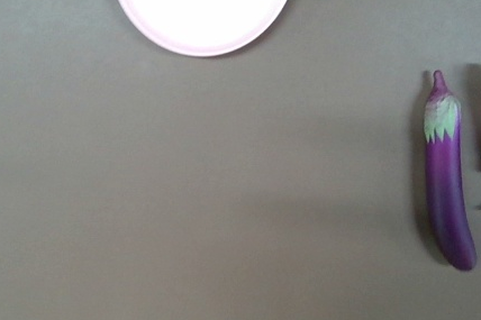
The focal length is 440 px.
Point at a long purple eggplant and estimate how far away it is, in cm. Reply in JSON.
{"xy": [444, 179], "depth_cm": 50.3}
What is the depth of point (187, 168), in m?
0.548
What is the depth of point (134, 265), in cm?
59.2
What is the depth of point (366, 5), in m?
0.482
